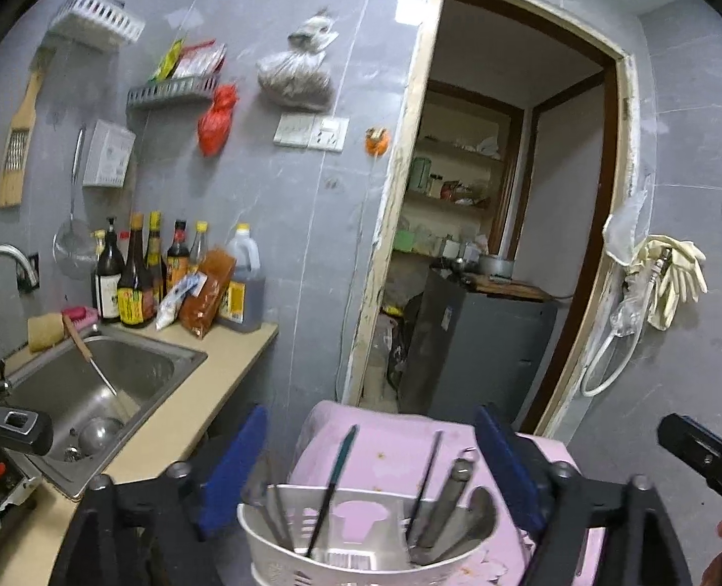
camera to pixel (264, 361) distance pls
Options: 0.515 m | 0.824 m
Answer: 0.824 m
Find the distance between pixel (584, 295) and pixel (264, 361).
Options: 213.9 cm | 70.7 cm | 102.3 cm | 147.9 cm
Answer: 102.3 cm
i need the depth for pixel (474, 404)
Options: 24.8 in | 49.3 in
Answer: 49.3 in
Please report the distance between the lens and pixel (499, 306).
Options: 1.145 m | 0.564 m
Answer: 1.145 m
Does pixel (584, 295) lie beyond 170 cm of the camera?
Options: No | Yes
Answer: No
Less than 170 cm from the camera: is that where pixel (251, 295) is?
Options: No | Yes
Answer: Yes
